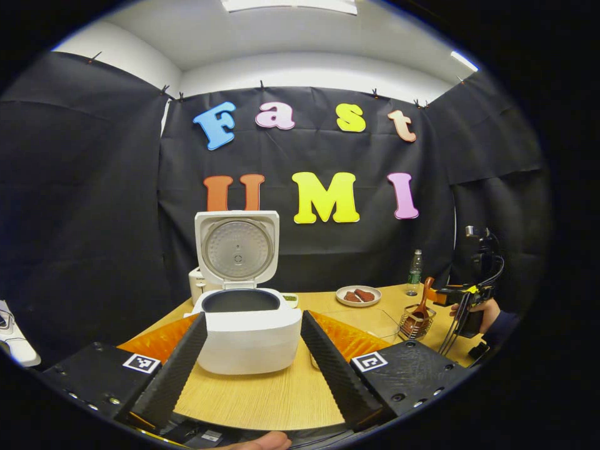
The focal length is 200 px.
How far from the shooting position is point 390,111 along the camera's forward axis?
3.159 feet

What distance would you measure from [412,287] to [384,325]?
29.4cm

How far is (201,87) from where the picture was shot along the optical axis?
90.5 centimetres

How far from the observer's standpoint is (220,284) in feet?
1.67

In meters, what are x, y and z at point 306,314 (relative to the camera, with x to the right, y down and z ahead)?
(0.008, 0.076, 0.138)

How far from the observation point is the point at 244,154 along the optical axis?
93.1 cm

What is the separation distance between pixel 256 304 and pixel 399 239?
81.5 centimetres

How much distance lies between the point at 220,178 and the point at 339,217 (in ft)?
2.06

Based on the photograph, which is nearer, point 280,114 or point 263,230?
point 263,230

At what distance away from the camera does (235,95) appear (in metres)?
0.93

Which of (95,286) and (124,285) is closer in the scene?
(95,286)

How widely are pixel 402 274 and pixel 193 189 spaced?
1.20m

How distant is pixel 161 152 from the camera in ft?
2.73

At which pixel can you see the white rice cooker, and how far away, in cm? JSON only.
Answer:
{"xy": [249, 334], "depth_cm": 27.1}

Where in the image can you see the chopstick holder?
(413, 321)

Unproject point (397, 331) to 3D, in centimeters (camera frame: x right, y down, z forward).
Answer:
(31.0, 34.5, 45.8)

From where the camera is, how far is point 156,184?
80.9 centimetres

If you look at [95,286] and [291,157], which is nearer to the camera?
[95,286]

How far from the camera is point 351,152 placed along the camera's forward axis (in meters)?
0.97
